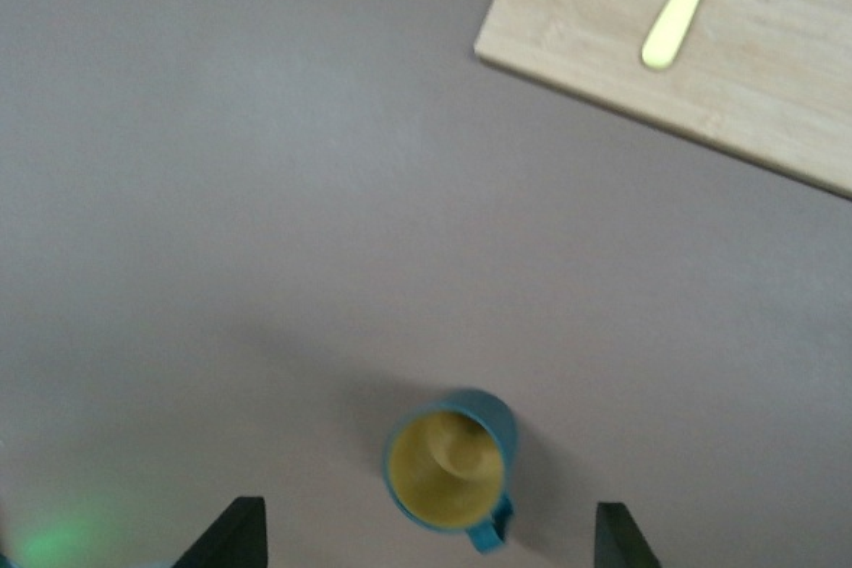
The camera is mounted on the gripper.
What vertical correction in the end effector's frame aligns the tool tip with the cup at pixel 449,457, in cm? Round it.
down by 7
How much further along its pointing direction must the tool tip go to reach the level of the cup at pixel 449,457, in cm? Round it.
26
